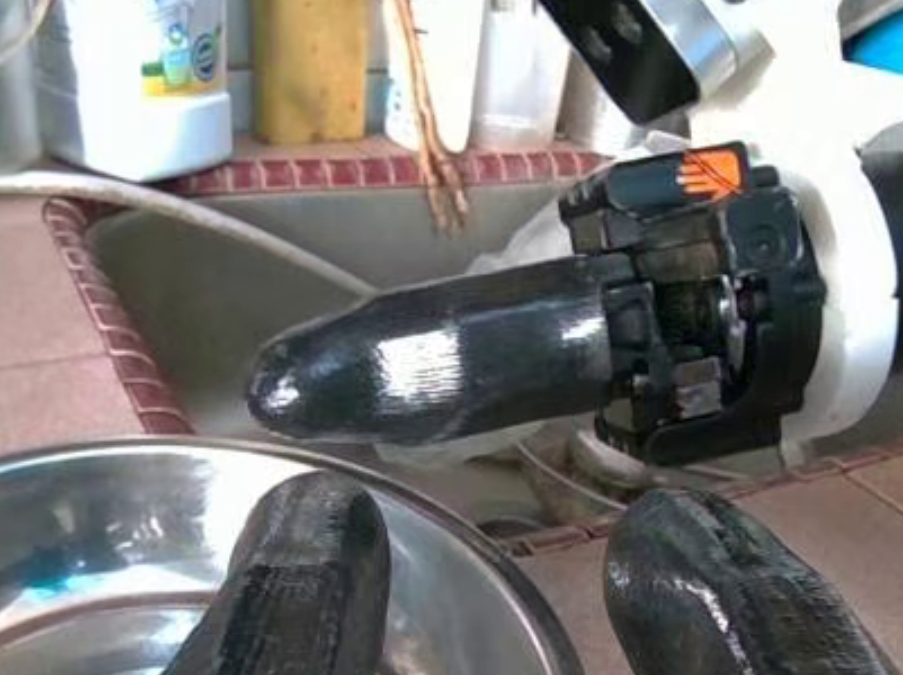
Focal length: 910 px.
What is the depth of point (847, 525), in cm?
24.1
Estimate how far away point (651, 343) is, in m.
0.170
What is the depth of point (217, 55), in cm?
44.0
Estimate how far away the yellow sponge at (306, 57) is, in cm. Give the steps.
Physical size: about 6.5 cm
Edge pixels: (253, 57), (365, 57)
Apparent size = 365 - 253 = 112 px
Distance = focal length * physical size / apparent size = 910 * 6.5 / 112 = 52.8 cm
